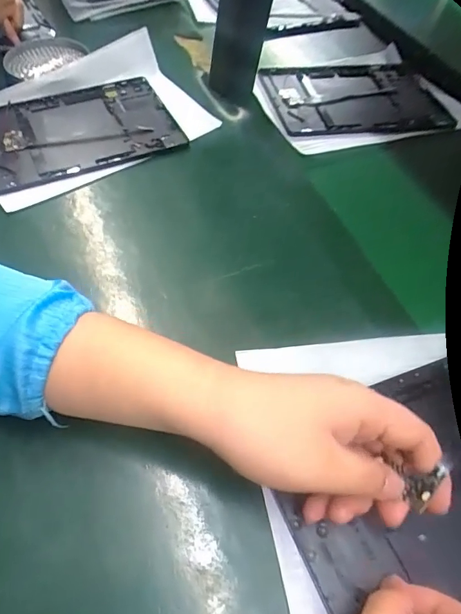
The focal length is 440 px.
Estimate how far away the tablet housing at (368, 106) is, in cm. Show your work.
Opposite edges: (258, 73), (455, 125)
Real size ≈ 28.5 cm
Apparent size = √((455 - 258)² + (125 - 73)²) = 204 px
Distance from the camera = focal length × real size / apparent size = 440 × 28.5 / 204 = 61.5 cm
